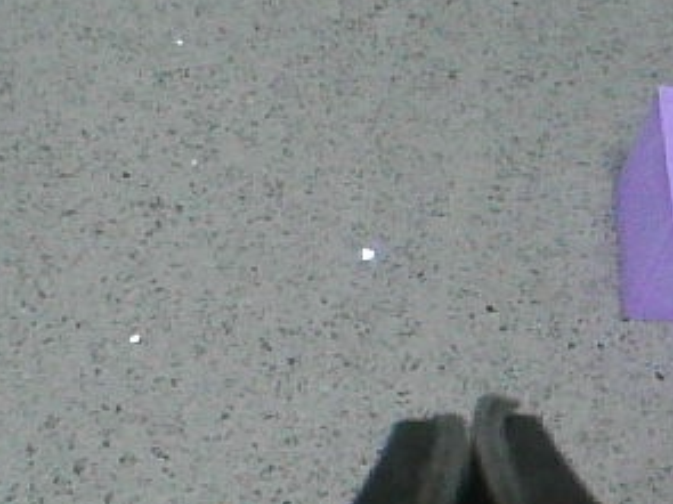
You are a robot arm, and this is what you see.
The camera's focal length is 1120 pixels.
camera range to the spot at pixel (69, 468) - 14.0 inches.
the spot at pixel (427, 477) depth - 3.9 inches.
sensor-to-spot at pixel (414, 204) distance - 16.6 inches.
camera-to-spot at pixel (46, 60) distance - 17.7 inches.
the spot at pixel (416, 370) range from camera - 14.9 inches.
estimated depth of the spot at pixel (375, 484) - 3.9 inches.
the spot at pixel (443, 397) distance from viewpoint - 14.7 inches.
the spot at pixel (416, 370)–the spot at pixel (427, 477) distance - 11.1 inches.
